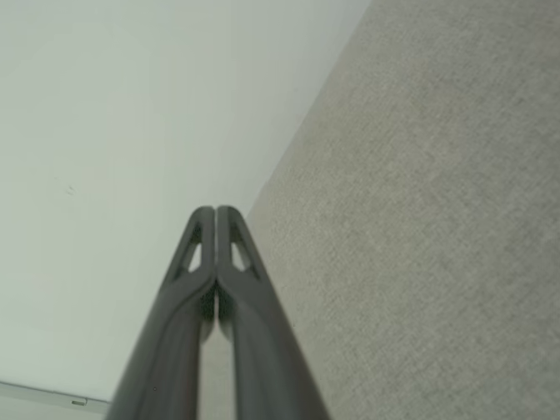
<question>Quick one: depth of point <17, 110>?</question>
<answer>Maybe 57 centimeters.</answer>
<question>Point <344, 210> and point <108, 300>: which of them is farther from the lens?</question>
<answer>That would be point <108, 300>.</answer>
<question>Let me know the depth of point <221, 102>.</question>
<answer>The camera is 61 centimeters from point <221, 102>.</answer>
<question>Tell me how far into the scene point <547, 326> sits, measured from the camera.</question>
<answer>Roughly 16 centimeters.</answer>
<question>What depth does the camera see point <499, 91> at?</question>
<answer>That's 21 centimeters.</answer>
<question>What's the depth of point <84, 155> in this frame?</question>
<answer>It's roughly 63 centimeters from the lens.</answer>
